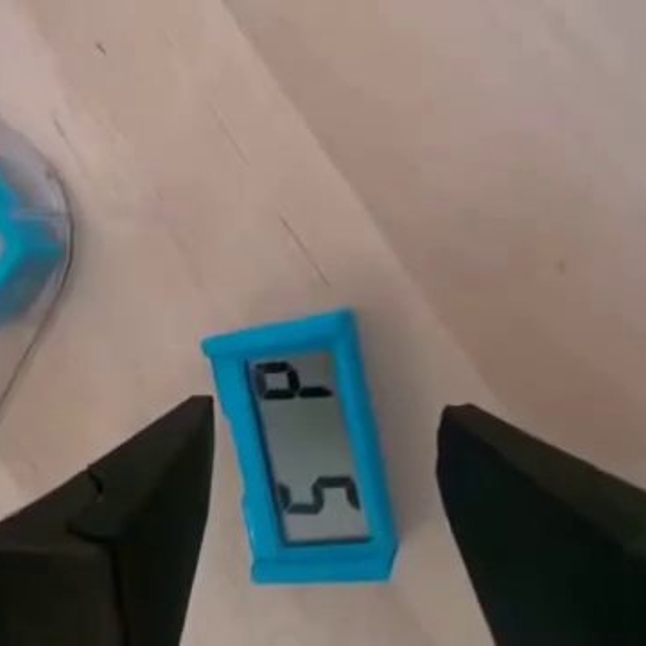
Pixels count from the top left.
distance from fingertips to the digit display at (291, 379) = 2.9 centimetres
